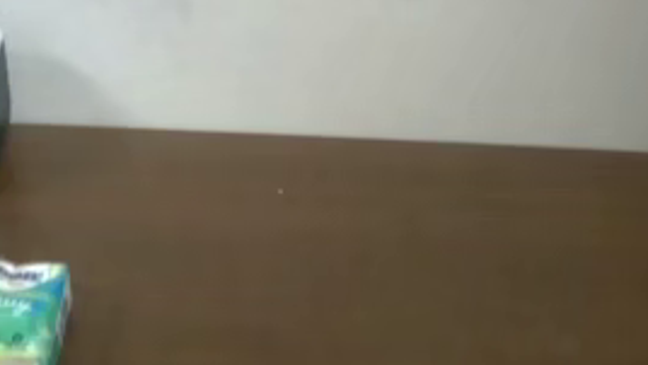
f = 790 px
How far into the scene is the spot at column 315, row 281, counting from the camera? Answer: 45 centimetres.
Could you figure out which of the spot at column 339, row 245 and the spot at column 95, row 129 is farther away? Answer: The spot at column 95, row 129, by depth.
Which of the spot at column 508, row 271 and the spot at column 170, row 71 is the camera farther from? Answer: Probably the spot at column 170, row 71.
